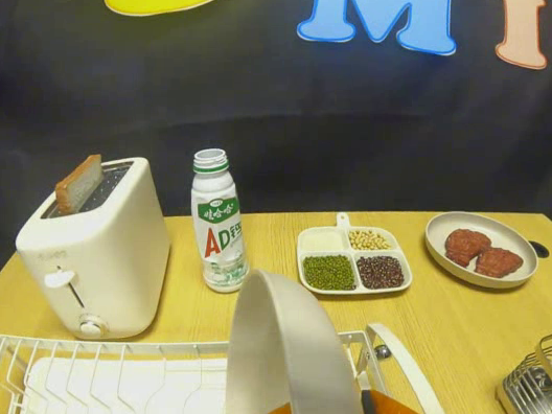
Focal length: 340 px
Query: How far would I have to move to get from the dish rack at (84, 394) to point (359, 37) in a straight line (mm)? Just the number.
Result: 789
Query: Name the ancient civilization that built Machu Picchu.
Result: The Inca civilization built Machu Picchu.
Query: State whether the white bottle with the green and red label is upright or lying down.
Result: Standing upright
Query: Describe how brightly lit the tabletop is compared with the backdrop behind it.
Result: The tabletop is brightly lit, while the backdrop behind it is dark.
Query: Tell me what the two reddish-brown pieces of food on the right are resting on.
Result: They are resting in a shallow, pale round pan.
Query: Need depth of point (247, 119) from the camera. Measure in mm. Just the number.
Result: 669
